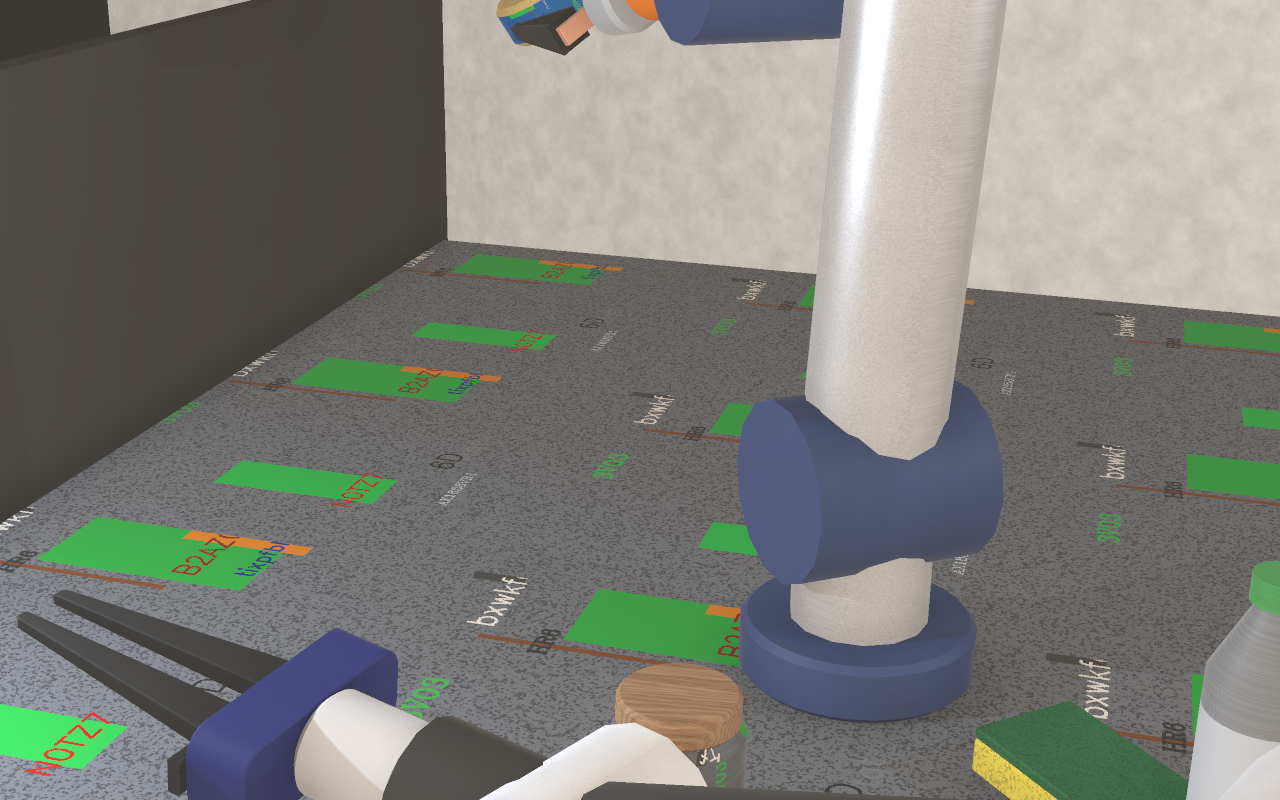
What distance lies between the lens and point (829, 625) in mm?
981

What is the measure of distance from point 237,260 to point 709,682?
0.816 metres

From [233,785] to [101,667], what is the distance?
0.319 ft

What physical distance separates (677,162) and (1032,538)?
2.820 m

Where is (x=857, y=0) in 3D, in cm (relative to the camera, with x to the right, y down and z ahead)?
(10.7, -19.7, 85.6)

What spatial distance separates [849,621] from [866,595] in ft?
0.064

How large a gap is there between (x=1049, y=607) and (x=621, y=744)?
1.764 feet

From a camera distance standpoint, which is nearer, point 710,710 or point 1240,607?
point 710,710

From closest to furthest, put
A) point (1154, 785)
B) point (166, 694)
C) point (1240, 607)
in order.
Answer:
1. point (166, 694)
2. point (1154, 785)
3. point (1240, 607)

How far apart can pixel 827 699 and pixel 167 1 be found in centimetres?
441.4

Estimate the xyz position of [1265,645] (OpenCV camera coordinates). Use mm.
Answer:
(275, 108, 764)

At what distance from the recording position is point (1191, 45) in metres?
3.145

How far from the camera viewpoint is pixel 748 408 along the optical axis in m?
1.439

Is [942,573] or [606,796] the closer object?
[606,796]

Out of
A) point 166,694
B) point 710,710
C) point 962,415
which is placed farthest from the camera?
point 962,415

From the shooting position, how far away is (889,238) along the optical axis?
886mm

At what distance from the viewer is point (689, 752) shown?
77.4 cm

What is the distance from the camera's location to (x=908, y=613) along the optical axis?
98.2cm

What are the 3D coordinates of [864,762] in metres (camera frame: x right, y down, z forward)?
(0.120, 0.194, 0.929)

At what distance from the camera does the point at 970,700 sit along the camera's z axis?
99.3cm

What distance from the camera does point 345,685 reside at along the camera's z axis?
680mm

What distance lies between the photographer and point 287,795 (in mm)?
666
